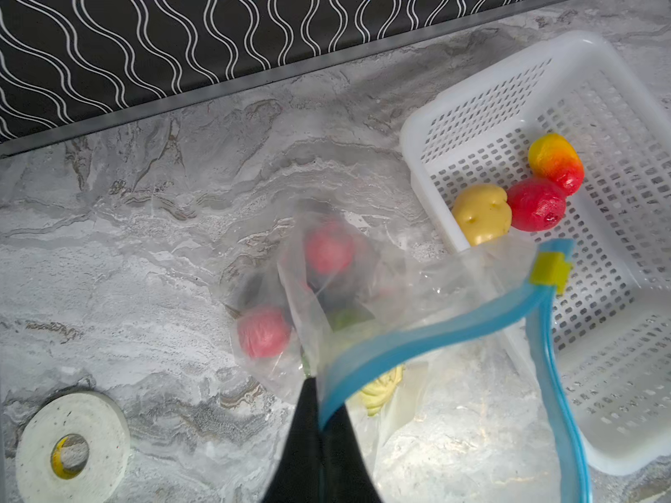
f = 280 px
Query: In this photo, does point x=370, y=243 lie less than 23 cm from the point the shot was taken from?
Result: No.
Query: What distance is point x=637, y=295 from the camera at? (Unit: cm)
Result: Around 36.8 cm.
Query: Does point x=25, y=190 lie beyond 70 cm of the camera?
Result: No.
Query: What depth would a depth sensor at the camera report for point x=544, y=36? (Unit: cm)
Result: Around 43.0 cm.
